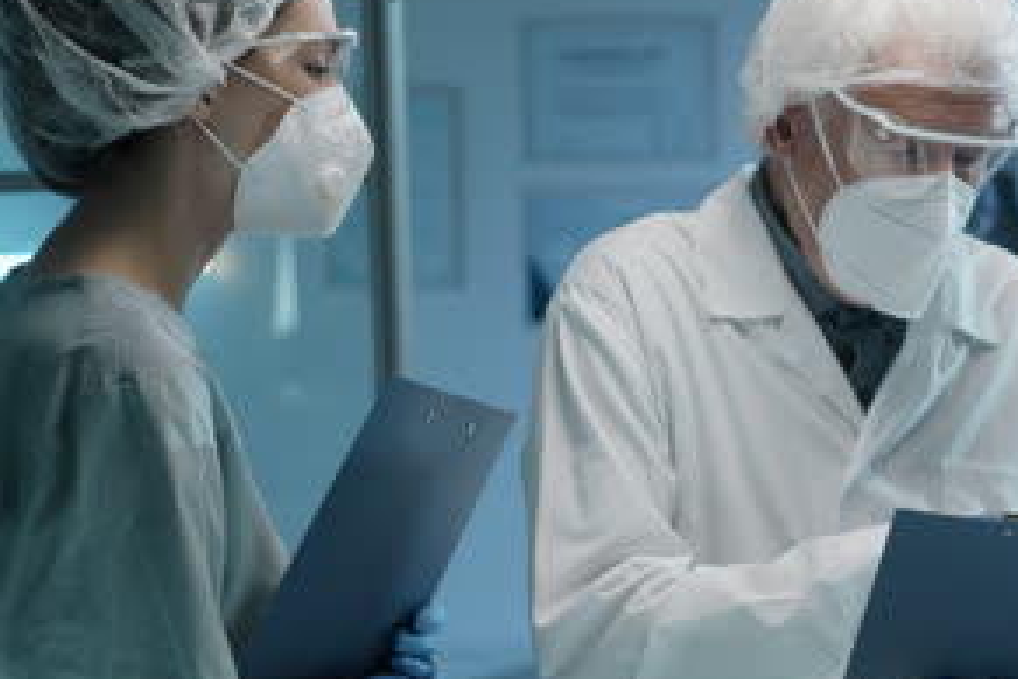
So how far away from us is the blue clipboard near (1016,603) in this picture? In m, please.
About 2.019m
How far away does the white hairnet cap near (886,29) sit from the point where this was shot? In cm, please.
About 223.7cm
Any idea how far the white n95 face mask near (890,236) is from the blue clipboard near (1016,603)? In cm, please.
About 37.0cm
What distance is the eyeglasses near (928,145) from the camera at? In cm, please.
About 226.8cm
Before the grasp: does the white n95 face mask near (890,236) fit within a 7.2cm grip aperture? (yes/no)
No
